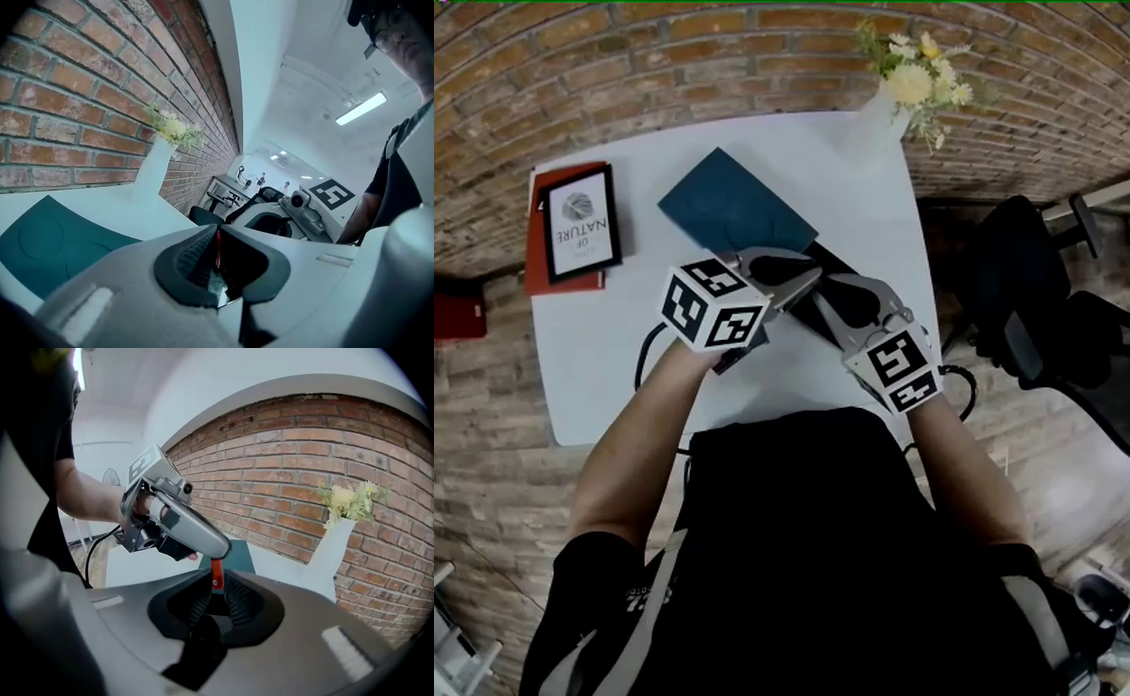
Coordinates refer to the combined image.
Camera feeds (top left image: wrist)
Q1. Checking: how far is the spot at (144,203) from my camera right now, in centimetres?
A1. The camera is 32.7 centimetres from the spot at (144,203).

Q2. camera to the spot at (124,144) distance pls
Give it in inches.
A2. 11.5 inches from the camera.

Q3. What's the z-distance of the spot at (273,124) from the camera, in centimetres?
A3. Estimated at 258.6 centimetres.

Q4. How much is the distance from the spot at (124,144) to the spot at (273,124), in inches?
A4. 124.4 inches

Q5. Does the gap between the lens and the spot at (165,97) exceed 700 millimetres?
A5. No

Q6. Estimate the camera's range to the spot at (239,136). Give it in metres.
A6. About 1.505 metres.

